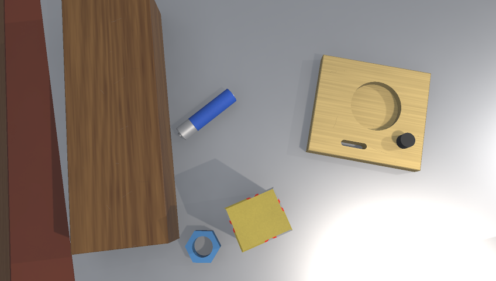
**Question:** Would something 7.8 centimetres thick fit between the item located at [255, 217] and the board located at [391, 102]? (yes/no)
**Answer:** no

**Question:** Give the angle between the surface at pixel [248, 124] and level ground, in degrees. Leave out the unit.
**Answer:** 0

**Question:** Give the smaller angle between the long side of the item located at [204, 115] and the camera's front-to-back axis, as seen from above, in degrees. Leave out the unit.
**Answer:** 51

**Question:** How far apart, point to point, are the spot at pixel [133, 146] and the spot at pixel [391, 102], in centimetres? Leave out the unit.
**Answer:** 17.2

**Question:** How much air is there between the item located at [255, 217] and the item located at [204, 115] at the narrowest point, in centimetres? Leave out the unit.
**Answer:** 5.3

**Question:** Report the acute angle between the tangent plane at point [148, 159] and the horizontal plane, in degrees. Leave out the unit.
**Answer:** 0

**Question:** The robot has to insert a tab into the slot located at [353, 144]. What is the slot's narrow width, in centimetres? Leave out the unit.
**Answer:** 0.4

